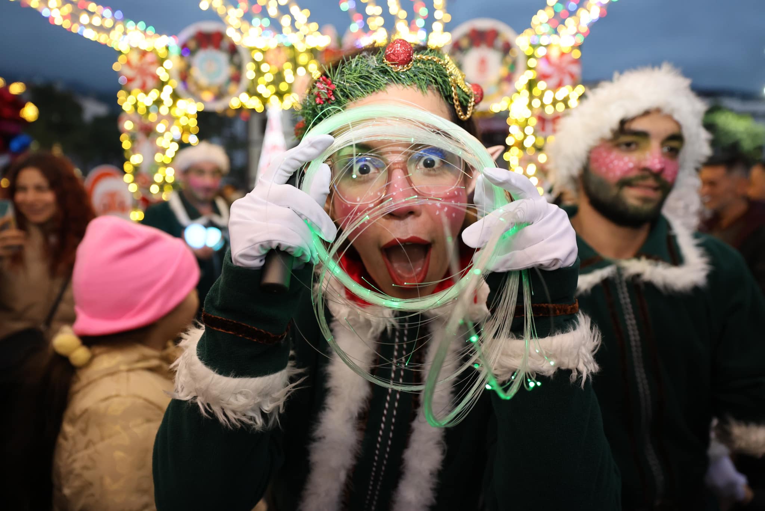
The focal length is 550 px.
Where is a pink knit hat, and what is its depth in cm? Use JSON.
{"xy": [129, 276], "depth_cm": 82.2}
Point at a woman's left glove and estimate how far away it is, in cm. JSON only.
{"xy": [532, 237], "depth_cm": 50.7}
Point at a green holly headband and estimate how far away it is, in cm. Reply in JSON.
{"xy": [386, 74], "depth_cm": 62.1}
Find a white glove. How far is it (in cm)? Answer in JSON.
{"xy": [282, 210], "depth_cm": 50.3}
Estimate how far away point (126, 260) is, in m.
0.825
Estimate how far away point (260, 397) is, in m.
0.532
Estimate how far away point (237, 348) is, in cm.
52.3
